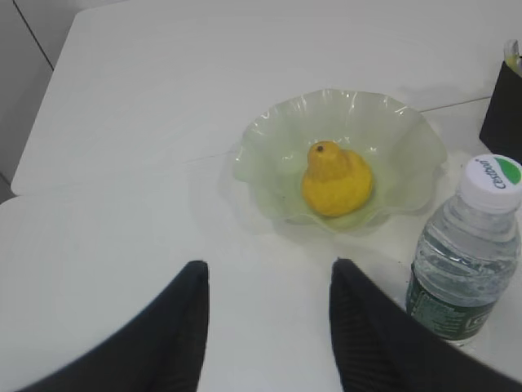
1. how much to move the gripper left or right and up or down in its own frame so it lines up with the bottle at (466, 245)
12.3 centimetres to the right and 5.2 centimetres down
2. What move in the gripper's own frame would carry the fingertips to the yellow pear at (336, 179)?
7.0 centimetres to the right, 6.5 centimetres down and 26.9 centimetres forward
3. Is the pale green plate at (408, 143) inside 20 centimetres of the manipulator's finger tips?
No
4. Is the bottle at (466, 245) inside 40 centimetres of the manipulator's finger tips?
Yes
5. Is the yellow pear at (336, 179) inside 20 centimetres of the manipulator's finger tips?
No
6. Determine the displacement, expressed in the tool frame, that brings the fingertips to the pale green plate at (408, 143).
16.0 centimetres to the right, 4.8 centimetres down and 33.9 centimetres forward
